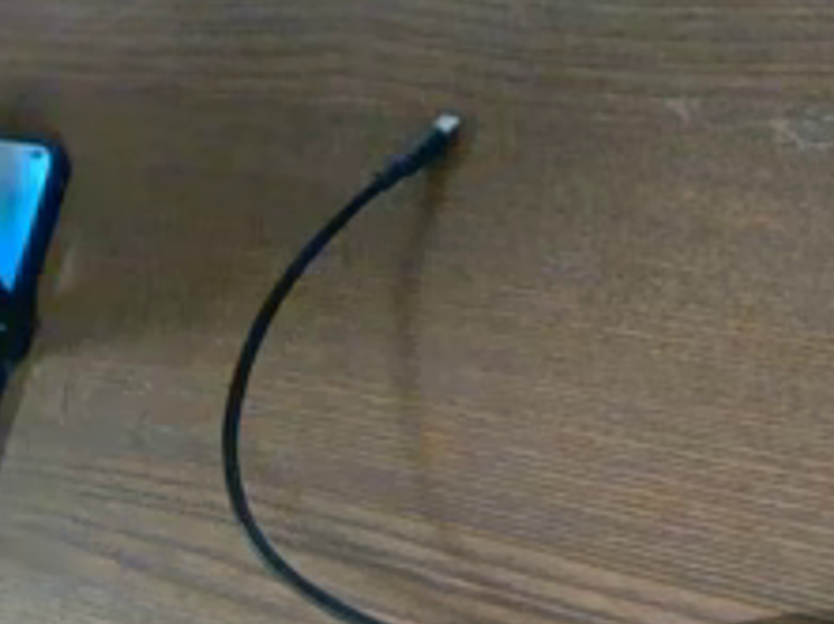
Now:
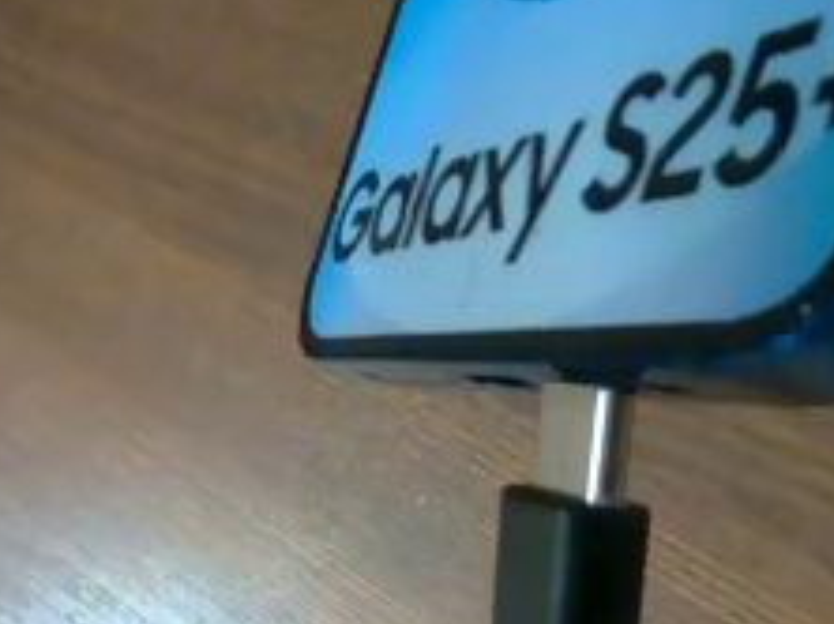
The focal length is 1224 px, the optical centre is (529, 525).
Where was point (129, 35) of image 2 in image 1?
out of view
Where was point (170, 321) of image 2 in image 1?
out of view
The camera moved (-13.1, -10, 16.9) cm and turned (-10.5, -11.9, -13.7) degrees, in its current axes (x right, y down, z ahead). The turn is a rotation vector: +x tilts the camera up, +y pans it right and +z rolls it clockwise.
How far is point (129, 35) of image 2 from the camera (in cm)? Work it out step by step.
Match in image 1: out of view, so can't triangulate
Estimated depth ≈ 36.9 cm
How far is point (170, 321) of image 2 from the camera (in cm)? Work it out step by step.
Match in image 1: out of view, so can't triangulate
Estimated depth ≈ 34.9 cm
